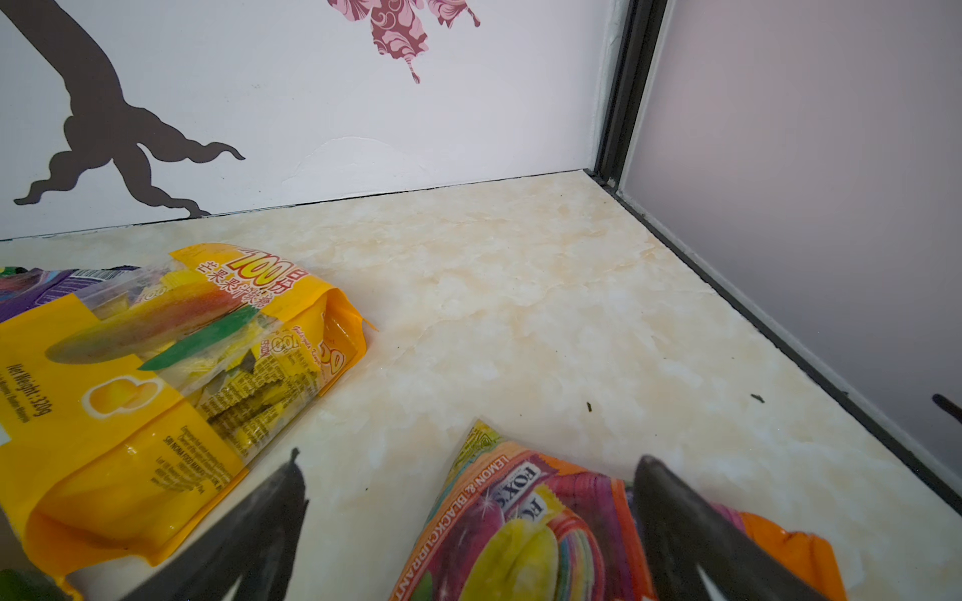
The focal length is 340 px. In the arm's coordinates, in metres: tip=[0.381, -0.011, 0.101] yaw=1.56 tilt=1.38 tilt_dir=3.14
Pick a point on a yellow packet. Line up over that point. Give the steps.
Yellow packet: at (158, 372)
Going straight down, the gripper lands at: (470, 554)
Gap right in the image: about -0.147 m
Gap up in the image: about 0.062 m
Image right, in the arm's axes = (cos(yaw), sin(yaw)) = (cos(1.56), sin(1.56)) = (0.011, 1.000)
Image up, in the arm's axes = (-sin(yaw), cos(yaw)) = (-1.000, 0.011)
Move = gap right * image right + gap up * image up = -0.147 * (0.011, 1.000) + 0.062 * (-1.000, 0.011) = (-0.064, -0.146) m
Goal = tip + move = (0.381, -0.011) + (-0.064, -0.146) = (0.317, -0.157) m
Length of the move = sqrt((-0.064)^2 + (-0.146)^2) = 0.159 m
Lined up already (within 0.02 m)? 0.159 >= 0.02, so no
